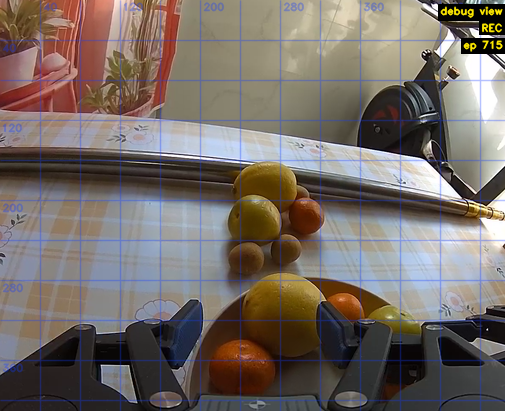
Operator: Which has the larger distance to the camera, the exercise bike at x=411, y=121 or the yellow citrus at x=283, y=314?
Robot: exercise bike
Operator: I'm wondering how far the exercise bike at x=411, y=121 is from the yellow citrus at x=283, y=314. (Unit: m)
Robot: 1.167
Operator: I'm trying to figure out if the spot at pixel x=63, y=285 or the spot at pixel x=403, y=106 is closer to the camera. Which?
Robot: spot at pixel x=63, y=285
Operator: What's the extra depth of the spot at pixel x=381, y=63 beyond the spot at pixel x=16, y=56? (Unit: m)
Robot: 0.931
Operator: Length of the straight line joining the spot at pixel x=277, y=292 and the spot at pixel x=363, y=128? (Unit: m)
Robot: 1.419
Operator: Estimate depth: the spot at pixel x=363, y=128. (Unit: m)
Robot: 1.432
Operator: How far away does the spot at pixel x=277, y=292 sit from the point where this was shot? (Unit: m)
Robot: 0.185
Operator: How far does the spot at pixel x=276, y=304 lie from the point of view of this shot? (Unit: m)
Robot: 0.180
